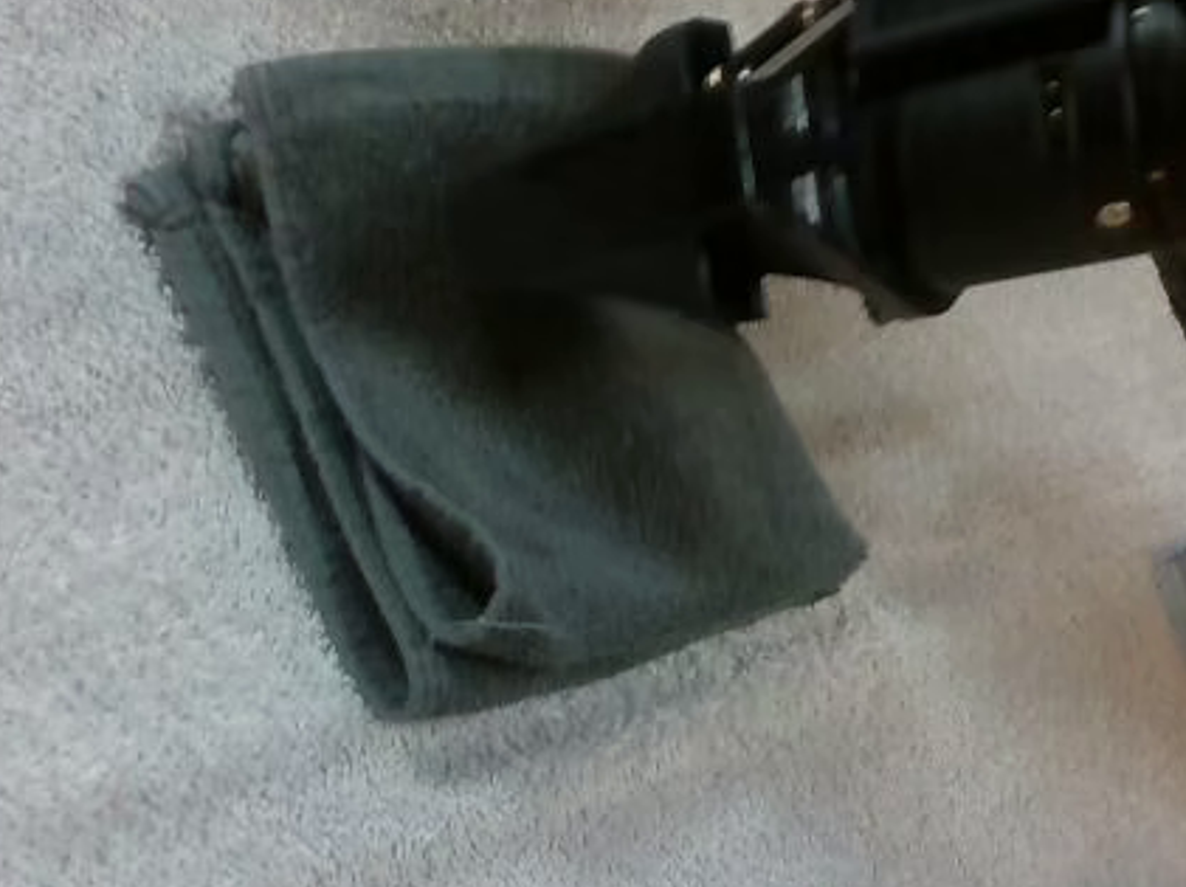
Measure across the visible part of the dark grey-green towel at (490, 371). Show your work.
True size ≈ 14.8 cm
Opposite edges: (340, 53), (628, 662)
Apparent size = √((628 - 340)² + (662 - 53)²) = 674 px
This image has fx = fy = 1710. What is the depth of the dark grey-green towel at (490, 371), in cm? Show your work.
Depth = focal length · true size / apparent size = 1710 · 14.8 / 674 = 37.5 cm
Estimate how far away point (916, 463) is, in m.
0.516
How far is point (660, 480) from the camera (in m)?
0.405
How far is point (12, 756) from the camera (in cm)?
30.5
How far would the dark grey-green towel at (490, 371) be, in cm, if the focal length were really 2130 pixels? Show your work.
Depth = focal length · true size / apparent size = 2130 · 14.8 / 674 = 46.8 cm
